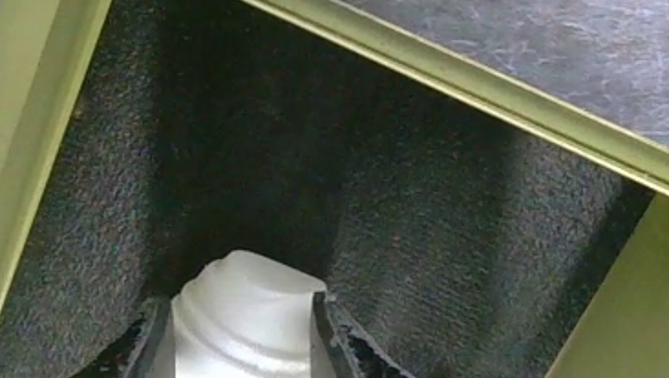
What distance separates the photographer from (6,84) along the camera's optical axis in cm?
10.9

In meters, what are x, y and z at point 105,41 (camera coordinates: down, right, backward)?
(-0.034, -0.053, -0.178)

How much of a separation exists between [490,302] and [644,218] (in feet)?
0.119

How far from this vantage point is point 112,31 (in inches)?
6.99

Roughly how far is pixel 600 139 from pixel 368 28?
4.4 cm

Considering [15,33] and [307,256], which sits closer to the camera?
[15,33]

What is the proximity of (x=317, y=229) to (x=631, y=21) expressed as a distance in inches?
3.19

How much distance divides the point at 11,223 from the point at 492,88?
11.4 cm

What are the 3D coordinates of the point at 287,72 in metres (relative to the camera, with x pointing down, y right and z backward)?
(-0.026, -0.011, -0.177)

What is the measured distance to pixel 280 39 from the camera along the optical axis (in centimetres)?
17.6

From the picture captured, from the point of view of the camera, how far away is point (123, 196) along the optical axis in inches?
7.23

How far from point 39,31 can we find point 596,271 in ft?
0.413

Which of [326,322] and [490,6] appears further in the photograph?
[490,6]

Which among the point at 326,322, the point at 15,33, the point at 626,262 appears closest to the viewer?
the point at 15,33

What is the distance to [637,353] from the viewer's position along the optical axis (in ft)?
0.478

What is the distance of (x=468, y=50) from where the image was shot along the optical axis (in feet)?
0.607

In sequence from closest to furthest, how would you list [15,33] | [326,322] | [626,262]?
[15,33]
[326,322]
[626,262]

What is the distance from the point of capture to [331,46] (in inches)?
6.89

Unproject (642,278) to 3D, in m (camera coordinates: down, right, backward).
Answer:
(0.018, 0.059, -0.160)

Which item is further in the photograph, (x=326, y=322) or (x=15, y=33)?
(x=326, y=322)

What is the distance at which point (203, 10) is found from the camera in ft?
0.575

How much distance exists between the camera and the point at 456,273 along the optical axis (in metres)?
0.180

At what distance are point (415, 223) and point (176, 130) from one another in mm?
58
